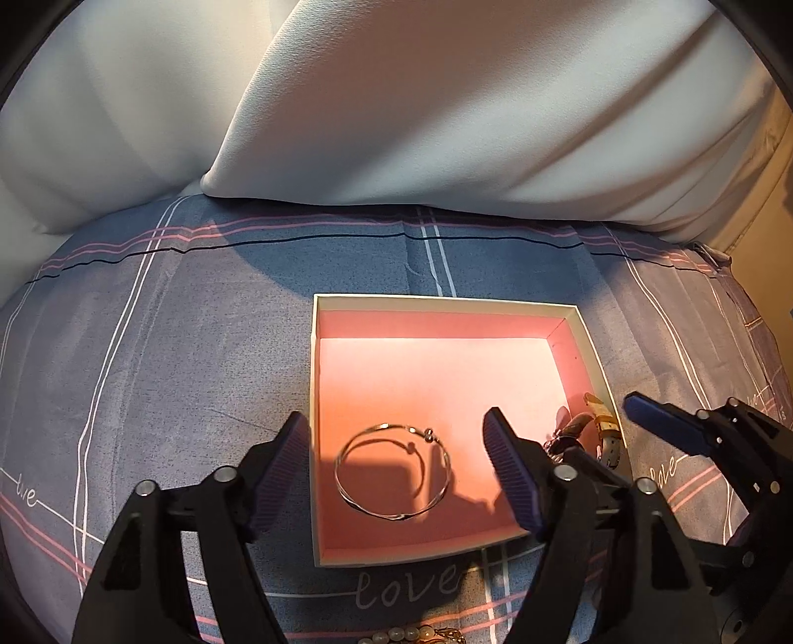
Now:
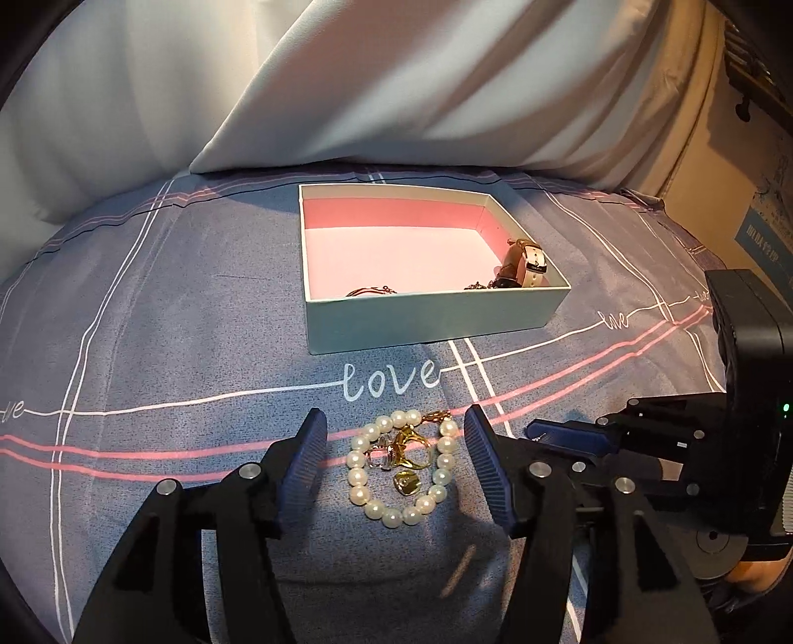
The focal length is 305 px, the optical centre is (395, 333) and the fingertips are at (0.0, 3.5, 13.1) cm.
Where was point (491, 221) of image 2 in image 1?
[569, 341]
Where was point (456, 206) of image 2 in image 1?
[529, 319]
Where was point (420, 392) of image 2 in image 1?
[434, 599]
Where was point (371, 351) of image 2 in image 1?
[390, 565]
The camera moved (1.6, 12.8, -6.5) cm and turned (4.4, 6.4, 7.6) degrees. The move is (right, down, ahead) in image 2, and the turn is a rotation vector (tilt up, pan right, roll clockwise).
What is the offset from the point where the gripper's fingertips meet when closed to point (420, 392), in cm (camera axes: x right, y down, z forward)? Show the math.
In image 1: (434, 599)
Lens distortion: too large to triangulate
Depth ≈ 18.4 cm
Right of the camera = (x - centre x) · depth / focal length = (420 - 395) · 18.4 / 305 = 1.5 cm
Down from the camera = (y - centre y) · depth / focal length = (392 - 333) · 18.4 / 305 = 3.6 cm
From the fingertips = (right, down, depth) - fingertips = (1.5, 3.6, 18.4) - (0.0, 3.5, 13.1) = (1.5, 0.1, 5.3) cm
Would the fingertips close on that exact spot? no
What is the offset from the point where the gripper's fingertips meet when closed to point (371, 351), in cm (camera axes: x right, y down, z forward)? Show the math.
In image 1: (390, 565)
Lens distortion: too large to triangulate
Depth ≈ 19.6 cm
Right of the camera = (x - centre x) · depth / focal length = (371 - 395) · 19.6 / 305 = -1.5 cm
Down from the camera = (y - centre y) · depth / focal length = (351 - 333) · 19.6 / 305 = 1.2 cm
From the fingertips = (right, down, depth) - fingertips = (-1.5, 1.2, 19.6) - (0.0, 3.5, 13.1) = (-1.5, -2.3, 6.5) cm
Would the fingertips close on that exact spot? no
